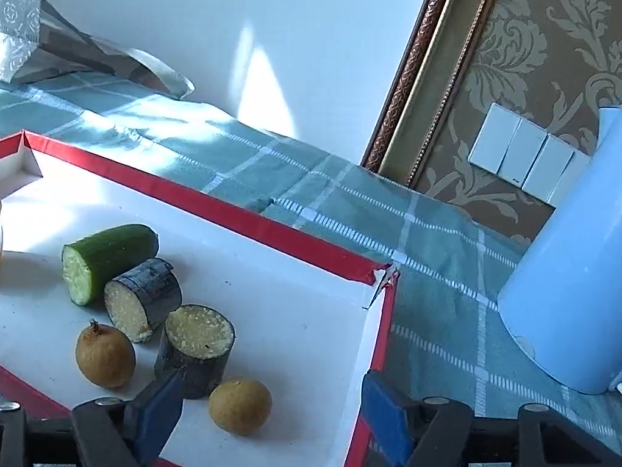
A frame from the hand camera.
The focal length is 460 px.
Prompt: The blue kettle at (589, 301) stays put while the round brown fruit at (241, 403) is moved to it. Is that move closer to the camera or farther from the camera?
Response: Farther

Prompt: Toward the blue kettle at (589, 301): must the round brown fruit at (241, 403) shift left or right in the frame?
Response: Right

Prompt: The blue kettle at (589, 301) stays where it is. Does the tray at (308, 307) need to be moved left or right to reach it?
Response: Right

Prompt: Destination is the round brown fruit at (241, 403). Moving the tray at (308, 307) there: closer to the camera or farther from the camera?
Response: Closer

